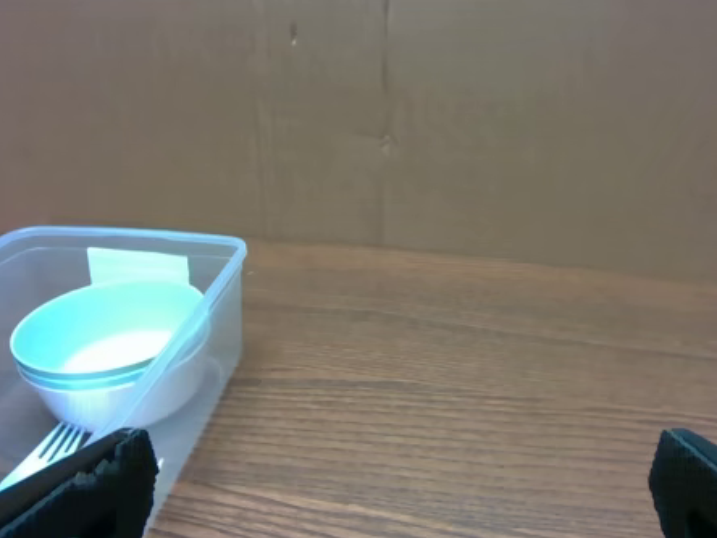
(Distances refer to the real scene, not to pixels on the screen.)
distance the point at (x=360, y=291) to the point at (x=587, y=388): 0.24 m
spatial distance the point at (x=44, y=136) to the point at (x=645, y=16): 0.70 m
the point at (x=41, y=511) observed depth: 0.07 m
which nearer the point at (x=44, y=136) vs the point at (x=360, y=291): The point at (x=360, y=291)
the point at (x=144, y=311) camera depth: 0.43 m
nearer to lens (the point at (x=218, y=532) / the point at (x=645, y=16)): The point at (x=218, y=532)
camera range to the point at (x=587, y=388): 0.40 m
